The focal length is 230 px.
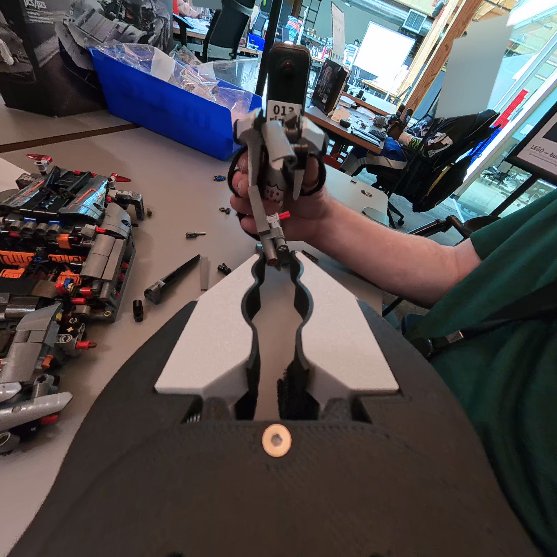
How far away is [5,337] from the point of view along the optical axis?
0.16 m

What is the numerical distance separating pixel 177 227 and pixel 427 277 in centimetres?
37.9

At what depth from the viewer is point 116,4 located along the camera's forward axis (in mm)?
446

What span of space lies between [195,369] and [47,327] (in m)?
0.16

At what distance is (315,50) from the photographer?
14.840 ft

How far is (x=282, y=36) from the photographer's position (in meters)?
4.24

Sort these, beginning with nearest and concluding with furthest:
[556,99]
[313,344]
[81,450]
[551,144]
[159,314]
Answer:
[81,450], [313,344], [159,314], [551,144], [556,99]

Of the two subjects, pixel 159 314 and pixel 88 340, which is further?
pixel 159 314

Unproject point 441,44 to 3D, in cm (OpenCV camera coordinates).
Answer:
(193.7, -278.1, 277.4)

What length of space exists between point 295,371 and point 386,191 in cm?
216.5

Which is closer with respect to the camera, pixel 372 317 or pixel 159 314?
pixel 372 317

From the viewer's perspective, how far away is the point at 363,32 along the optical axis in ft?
14.63

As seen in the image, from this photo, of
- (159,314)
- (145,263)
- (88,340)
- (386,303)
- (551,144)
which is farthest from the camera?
(386,303)

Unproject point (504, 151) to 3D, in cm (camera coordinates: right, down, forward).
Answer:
(324.4, -181.4, 334.8)

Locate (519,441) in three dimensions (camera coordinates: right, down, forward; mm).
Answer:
(177, 120, 172)

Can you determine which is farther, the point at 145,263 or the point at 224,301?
the point at 145,263

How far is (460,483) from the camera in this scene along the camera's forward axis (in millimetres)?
46

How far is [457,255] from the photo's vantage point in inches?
14.58

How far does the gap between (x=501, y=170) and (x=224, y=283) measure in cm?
512.9

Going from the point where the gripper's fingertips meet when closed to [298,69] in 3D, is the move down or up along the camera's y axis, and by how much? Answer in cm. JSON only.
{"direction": "up", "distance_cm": 20.4}

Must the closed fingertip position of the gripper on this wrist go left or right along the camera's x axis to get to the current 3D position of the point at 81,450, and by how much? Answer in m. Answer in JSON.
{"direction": "left", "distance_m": 0.043}

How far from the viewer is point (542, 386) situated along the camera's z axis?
0.18m

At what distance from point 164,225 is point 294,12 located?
6.71 m

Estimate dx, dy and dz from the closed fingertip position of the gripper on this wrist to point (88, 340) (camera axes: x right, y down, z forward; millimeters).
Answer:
(-167, 70, 53)

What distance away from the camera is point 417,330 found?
1.020 ft

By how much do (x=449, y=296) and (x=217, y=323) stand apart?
12.66 inches

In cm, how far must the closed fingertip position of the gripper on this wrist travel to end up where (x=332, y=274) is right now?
23.9
